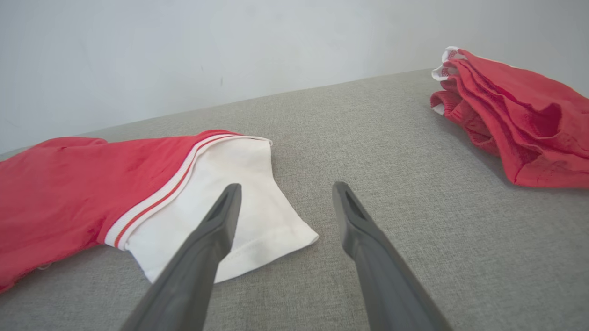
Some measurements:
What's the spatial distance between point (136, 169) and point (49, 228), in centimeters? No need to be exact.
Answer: Approximately 8 centimeters
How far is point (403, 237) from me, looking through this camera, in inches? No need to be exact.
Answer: Approximately 6 inches
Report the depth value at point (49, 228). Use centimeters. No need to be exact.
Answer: Approximately 16 centimeters
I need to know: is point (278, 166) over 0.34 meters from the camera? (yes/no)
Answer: No
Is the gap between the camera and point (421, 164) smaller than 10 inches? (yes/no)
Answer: Yes
